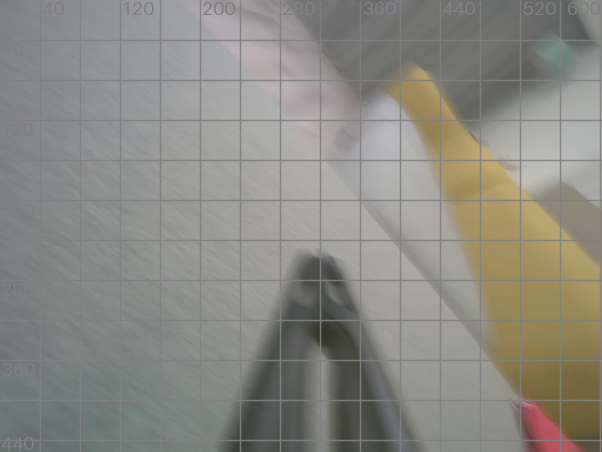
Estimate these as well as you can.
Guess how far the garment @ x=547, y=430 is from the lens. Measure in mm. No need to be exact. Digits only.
408
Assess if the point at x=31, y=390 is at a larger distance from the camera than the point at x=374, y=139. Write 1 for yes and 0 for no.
0
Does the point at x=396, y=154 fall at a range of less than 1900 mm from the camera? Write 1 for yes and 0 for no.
1
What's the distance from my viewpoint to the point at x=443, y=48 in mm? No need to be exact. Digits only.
3035
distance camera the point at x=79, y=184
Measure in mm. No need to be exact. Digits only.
149
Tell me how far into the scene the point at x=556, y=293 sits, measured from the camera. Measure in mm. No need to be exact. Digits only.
785
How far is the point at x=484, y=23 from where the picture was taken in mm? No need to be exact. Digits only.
2846
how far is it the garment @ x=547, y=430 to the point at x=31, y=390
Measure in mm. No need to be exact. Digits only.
605
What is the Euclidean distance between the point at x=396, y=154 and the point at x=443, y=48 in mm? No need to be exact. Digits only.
2798
